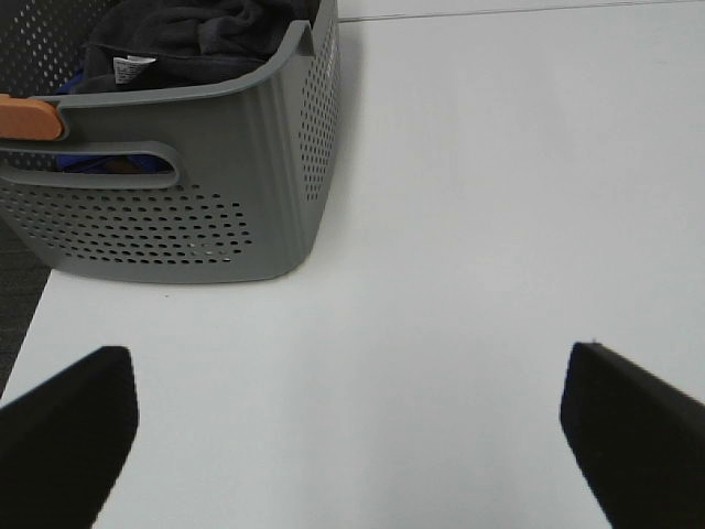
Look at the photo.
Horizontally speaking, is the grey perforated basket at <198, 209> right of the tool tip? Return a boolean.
False
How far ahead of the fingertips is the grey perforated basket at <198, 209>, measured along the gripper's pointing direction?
0.246 m.
